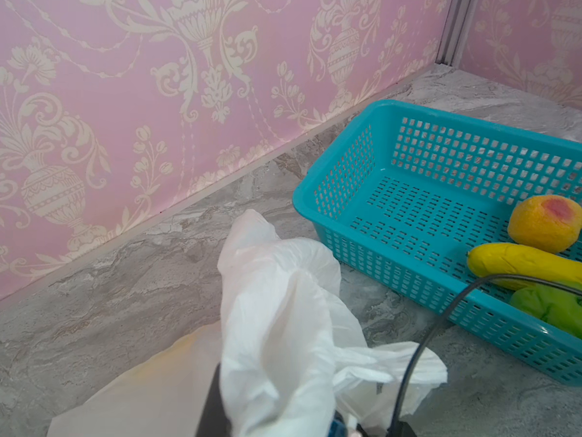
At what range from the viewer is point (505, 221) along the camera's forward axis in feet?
1.75

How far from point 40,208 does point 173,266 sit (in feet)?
0.71

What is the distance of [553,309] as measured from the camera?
1.239 feet

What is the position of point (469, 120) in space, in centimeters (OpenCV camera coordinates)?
(25.2, -13.6, 51.6)

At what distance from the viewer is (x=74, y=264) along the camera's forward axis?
0.50 metres

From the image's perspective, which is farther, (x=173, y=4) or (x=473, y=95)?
(x=473, y=95)

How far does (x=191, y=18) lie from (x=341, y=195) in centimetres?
33.1

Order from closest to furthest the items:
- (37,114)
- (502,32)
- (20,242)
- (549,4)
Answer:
(37,114), (20,242), (549,4), (502,32)

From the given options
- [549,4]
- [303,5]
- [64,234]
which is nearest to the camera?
[64,234]

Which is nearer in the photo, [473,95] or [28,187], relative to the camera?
[28,187]

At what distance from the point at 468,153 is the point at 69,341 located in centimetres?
62.5

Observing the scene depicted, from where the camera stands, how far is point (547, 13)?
2.306ft

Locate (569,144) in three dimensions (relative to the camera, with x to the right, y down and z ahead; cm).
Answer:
(34.5, -9.0, 47.3)

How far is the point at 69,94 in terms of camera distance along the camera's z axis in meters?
0.38

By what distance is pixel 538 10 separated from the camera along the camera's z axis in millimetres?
711

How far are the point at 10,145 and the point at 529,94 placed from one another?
926 mm

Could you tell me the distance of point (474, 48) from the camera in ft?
2.75

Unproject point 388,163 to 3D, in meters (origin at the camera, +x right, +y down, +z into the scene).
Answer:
(0.165, -0.093, 0.607)

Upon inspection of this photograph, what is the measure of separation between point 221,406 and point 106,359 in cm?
42.2

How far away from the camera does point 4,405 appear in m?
0.37

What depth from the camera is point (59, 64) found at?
0.36m

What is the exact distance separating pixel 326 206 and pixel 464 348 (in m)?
0.22
